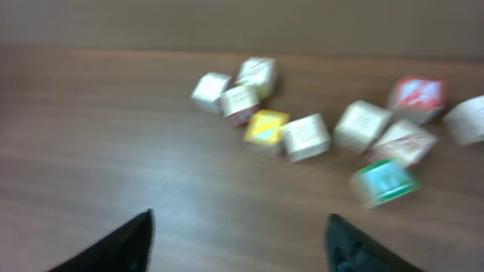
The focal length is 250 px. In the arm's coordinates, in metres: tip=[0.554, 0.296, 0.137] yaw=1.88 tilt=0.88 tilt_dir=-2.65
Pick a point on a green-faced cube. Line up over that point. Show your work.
Green-faced cube: pixel (382, 181)
Going straight down, the gripper lands at: (273, 238)
Gap right in the image ≈ 0.093 m
Gap up in the image ≈ 0.041 m
Image right, in the arm's axes = (cos(yaw), sin(yaw)) = (cos(1.88), sin(1.88)) = (-0.304, 0.953)
Image up, in the arm's axes = (-sin(yaw), cos(yaw)) = (-0.953, -0.304)
Move = gap right × image right + gap up × image up = 0.093 × (-0.304, 0.953) + 0.041 × (-0.953, -0.304) = (-0.067, 0.076) m
Target = tip + move = (0.554, 0.296) + (-0.067, 0.076) = (0.487, 0.372) m
Length of the move = √((-0.067)² + 0.076²) = 0.101 m
Lined up to begin with (within 0.02 m)? 0.101 ≥ 0.02, so no
